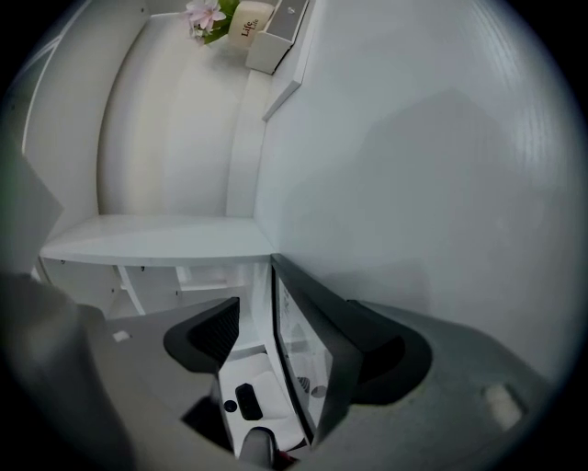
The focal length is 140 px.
The depth of pixel 238,234 exceeds that of pixel 411,215 by 8.4 inches.
Pixel 220,215 is at a depth of 15.1 inches.
Pixel 284,205 lies at roughly 8.4 inches from the camera.
Pixel 267,328 is at a depth of 11.0 inches.
Pixel 197,189 sits 13.3 inches from the camera.
Pixel 205,144 sits 11.9 inches from the camera.
